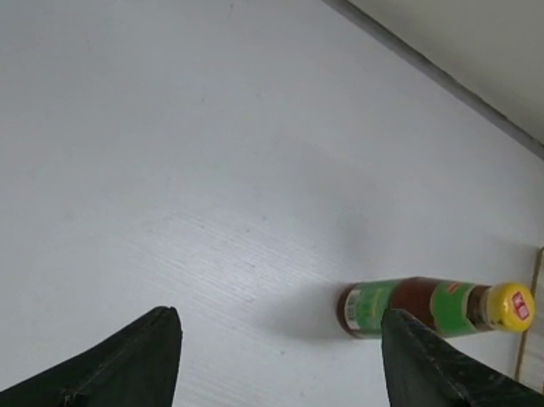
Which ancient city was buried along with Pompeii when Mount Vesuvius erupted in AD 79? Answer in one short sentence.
Herculaneum was also buried by the eruption.
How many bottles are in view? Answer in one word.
One
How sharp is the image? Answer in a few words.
Slightly soft and grainy
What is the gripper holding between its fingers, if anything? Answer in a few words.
Nothing, the fingers are open
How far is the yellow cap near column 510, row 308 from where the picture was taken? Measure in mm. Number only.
330
